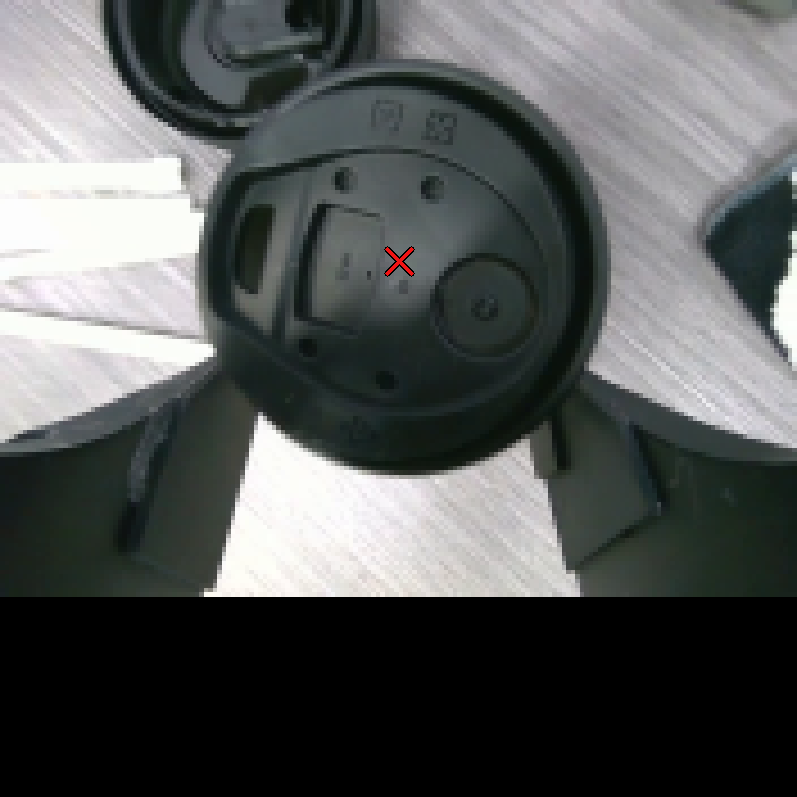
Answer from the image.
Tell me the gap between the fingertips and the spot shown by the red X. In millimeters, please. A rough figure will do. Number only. 63
